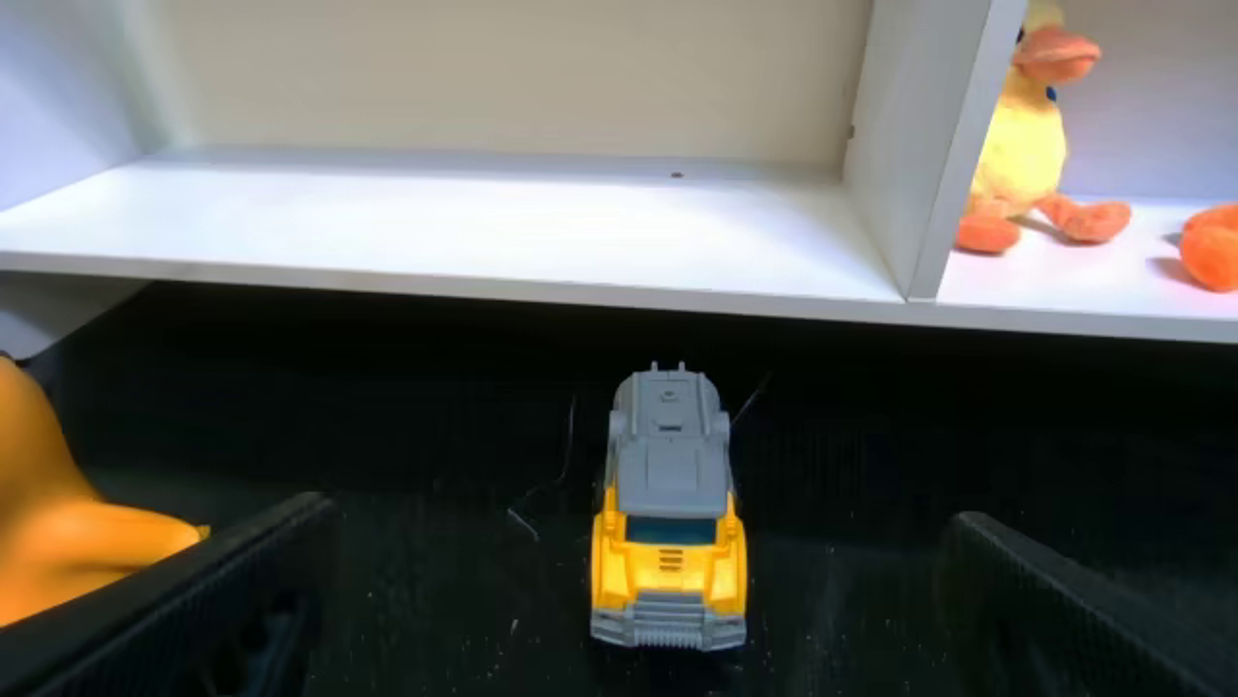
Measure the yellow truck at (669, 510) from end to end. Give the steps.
Physical size ≈ 10.9 cm
Endpoints: (669, 370), (669, 645)
Size in the image = 645 - 370 = 275 px
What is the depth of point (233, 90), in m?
0.481
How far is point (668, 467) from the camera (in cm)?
22.7
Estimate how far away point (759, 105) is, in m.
0.432
